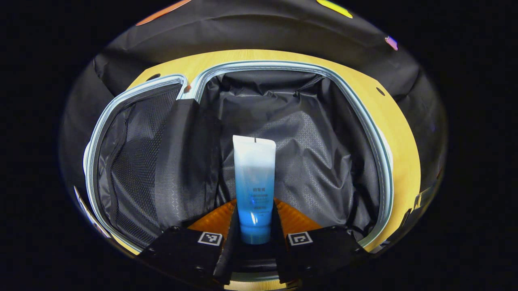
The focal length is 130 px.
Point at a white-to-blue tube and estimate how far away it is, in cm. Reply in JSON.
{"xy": [254, 190], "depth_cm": 10.1}
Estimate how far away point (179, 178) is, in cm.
9.0
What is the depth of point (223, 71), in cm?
15.6
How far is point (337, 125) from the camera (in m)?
0.169
